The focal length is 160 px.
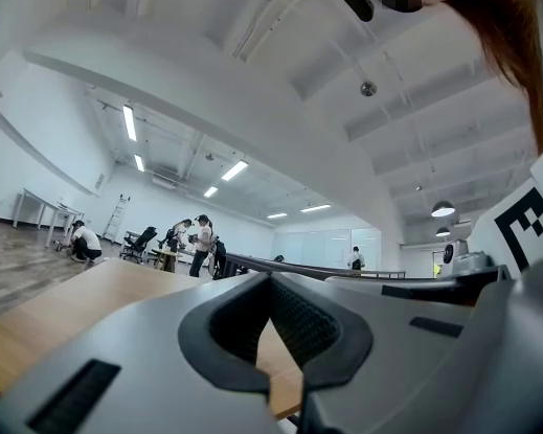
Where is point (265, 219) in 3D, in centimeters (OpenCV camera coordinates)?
(-26.6, 9.3, 669.1)

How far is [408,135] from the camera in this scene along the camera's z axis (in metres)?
2.633

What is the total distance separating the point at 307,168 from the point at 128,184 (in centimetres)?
632.8

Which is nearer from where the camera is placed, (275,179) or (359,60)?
(359,60)

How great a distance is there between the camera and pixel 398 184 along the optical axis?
4442 mm

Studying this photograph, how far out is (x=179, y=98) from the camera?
119.3cm

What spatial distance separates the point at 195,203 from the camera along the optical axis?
602.2 centimetres

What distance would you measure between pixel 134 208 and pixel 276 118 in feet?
19.514

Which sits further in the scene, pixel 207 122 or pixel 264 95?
pixel 264 95

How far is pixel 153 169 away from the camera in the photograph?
4951 mm

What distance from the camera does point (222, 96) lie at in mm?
1465

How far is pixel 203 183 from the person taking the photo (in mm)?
5947

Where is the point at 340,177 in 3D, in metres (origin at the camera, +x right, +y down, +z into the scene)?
(1.327, -0.741, 2.816)

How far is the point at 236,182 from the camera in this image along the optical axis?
572.9 cm

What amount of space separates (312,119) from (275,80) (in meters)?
0.927

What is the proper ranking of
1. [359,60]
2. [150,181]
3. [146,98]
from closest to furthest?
[146,98], [359,60], [150,181]

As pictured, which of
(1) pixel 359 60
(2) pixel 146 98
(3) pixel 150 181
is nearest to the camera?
(2) pixel 146 98

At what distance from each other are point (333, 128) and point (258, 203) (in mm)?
4399

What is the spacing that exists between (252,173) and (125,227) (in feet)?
16.635

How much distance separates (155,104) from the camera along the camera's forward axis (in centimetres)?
114.5

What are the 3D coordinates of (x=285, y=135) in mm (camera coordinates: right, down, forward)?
(193, -1133, 2012)

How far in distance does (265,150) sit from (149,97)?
55.66 inches

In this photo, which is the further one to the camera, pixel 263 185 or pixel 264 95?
pixel 263 185
